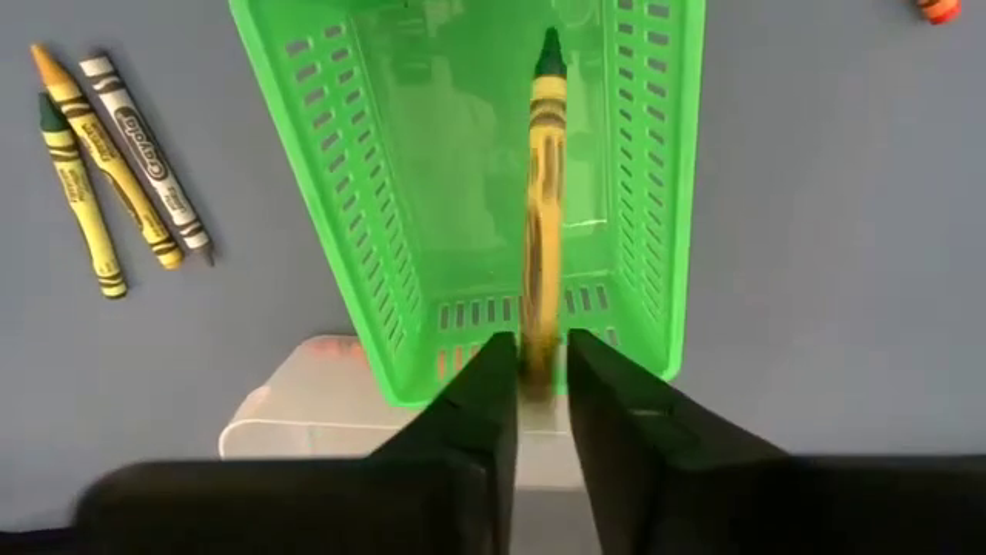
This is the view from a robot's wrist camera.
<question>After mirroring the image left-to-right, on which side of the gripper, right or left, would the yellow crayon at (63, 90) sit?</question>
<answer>right</answer>
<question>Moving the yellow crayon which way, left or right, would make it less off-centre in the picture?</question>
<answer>right</answer>
